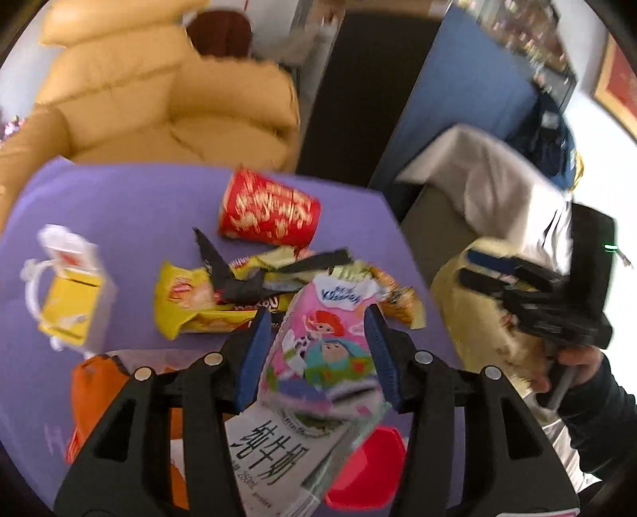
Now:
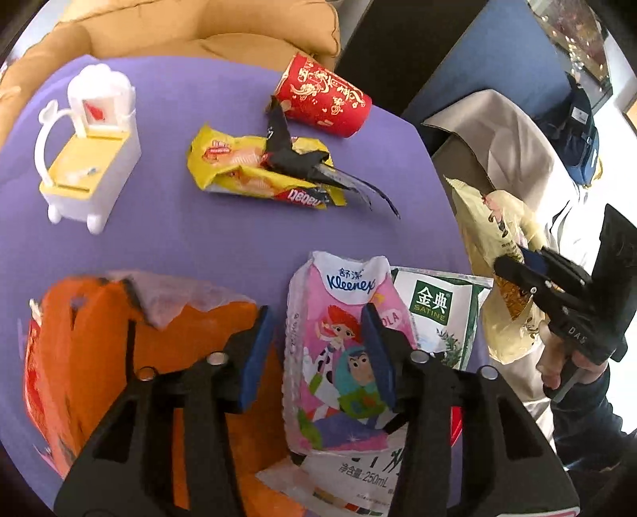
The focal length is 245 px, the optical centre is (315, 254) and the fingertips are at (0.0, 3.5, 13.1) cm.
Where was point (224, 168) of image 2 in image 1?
[187, 316]
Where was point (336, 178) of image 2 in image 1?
[282, 287]
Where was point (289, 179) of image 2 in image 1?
[244, 312]
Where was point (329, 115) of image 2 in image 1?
[275, 238]
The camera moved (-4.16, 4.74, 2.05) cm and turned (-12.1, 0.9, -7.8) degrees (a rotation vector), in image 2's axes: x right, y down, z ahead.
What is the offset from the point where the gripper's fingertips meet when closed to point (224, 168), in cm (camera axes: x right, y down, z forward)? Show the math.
Same point in image 1: (187, 316)
Lens distortion: too large to triangulate
Estimated depth ≈ 12.4 cm
Right of the camera ≈ -5.1 cm
Down from the camera ≈ -4.8 cm
From the fingertips = (right, down, depth) - fingertips = (-5.1, -4.8, 12.4) - (0.0, 3.5, 13.1) = (-5.1, -8.3, -0.7) cm
Would closing now pinch that exact spot? no
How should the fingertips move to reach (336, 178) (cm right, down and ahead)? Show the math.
Same point in image 1: (282, 287)
Lens distortion: small
Without the rotation = (282, 287) rotated by (12.1, -0.9, 7.8) degrees = (278, 230)
Disparity in x = 278 - 336 = -58 px
Pixels from centre = 278 - 315 = -37 px
Depth = (focal length × move right - pixels from centre × move ahead) / disparity = (245 × (-4.16) - (-37) × 2.05) / (-58) = (-1019.2 - (-75.85)) / (-58) = -943.35 / (-58) = 16.3 cm
Right of the camera = (x - centre x) × depth / focal length = (336 - 315) × 16.3 / 245 = 1.4 cm
Down from the camera = (y - centre y) × depth / focal length = (178 - 254) × 16.3 / 245 = -5.1 cm
From the fingertips = (right, down, depth) - fingertips = (1.4, -5.1, 16.3) - (0.0, 3.5, 13.1) = (1.4, -8.6, 3.2) cm
Would closing now pinch that exact spot? no
